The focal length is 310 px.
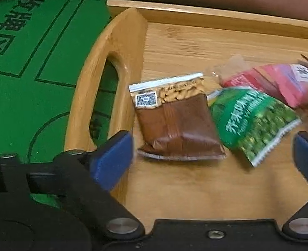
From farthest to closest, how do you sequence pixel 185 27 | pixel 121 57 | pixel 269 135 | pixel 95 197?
pixel 185 27
pixel 121 57
pixel 269 135
pixel 95 197

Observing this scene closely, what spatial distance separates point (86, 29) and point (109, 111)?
10.9 centimetres

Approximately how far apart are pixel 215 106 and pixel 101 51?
0.289ft

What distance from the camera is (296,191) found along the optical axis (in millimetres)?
188

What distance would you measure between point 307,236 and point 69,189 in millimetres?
63

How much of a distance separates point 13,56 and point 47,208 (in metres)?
0.238

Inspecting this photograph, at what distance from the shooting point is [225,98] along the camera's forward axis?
20.9 centimetres

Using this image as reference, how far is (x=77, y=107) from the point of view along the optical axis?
183 millimetres

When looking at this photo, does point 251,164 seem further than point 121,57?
No

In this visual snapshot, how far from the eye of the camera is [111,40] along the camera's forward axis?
0.229 meters

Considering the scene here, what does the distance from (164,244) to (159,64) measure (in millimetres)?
208

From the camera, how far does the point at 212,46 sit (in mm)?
273

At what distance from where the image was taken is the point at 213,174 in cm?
19.7

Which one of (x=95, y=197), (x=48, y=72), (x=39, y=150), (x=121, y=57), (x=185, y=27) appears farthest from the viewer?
(x=185, y=27)

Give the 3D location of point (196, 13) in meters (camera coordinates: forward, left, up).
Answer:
(0.279, -0.038, 0.105)

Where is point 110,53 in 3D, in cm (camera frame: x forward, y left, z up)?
(22.9, 3.3, 5.2)

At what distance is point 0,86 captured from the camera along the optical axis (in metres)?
0.246

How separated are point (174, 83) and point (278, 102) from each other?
75mm

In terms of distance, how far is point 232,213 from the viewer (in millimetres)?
180

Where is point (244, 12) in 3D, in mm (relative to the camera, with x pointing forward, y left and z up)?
(282, -88, 109)

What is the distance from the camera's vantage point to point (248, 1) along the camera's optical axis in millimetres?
296

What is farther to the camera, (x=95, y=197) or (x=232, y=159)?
(x=232, y=159)

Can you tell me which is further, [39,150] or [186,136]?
[39,150]
